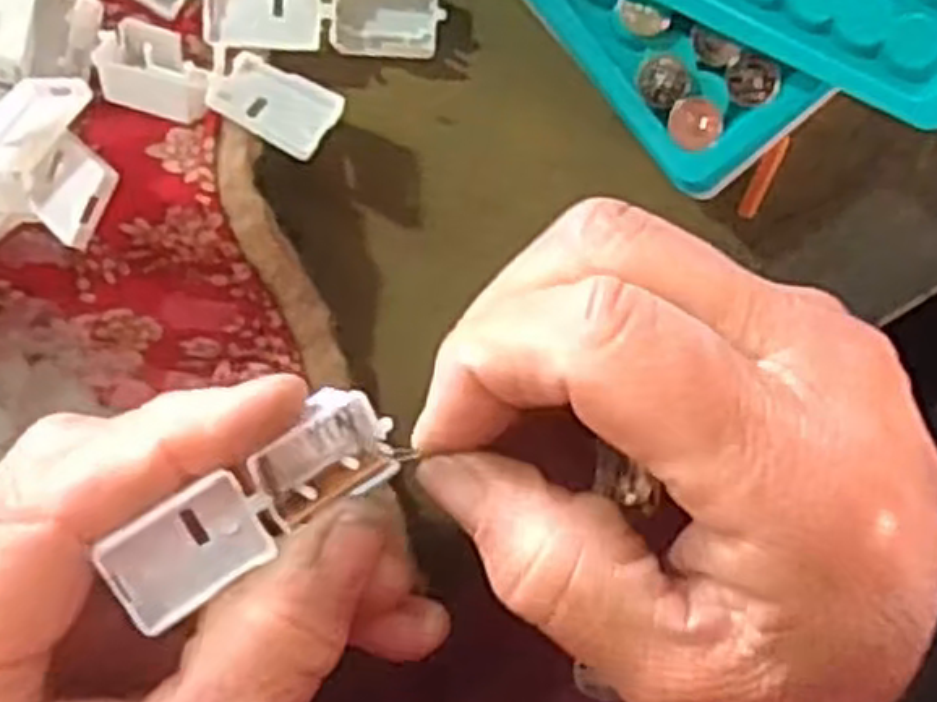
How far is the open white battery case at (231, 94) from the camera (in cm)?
26.3
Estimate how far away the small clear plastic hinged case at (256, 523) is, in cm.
20.8
